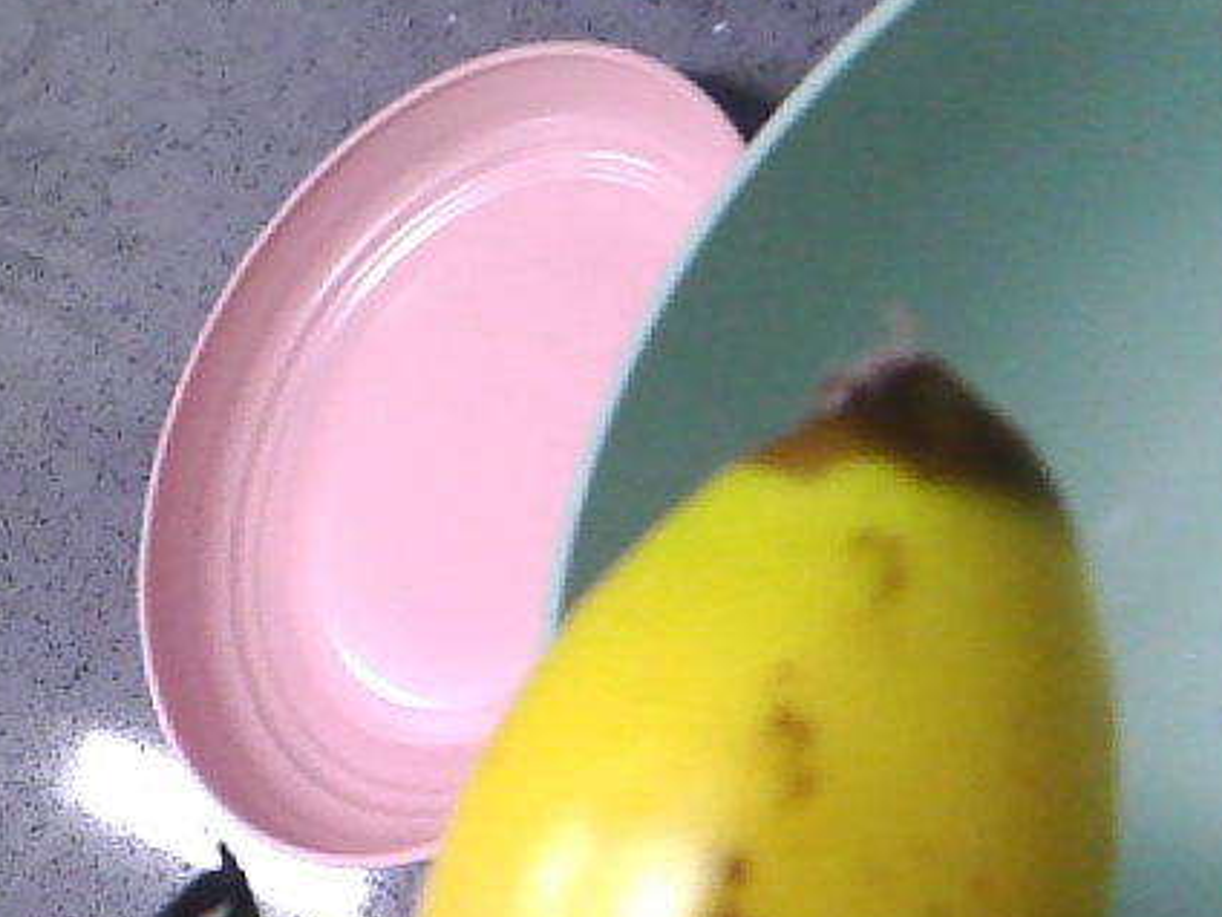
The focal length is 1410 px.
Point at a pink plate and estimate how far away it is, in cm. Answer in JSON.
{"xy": [416, 347], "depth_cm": 36.7}
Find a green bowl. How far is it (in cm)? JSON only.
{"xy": [1139, 154], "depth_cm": 20.1}
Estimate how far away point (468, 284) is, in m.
0.359
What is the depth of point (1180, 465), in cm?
21.5
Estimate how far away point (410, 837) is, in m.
0.292
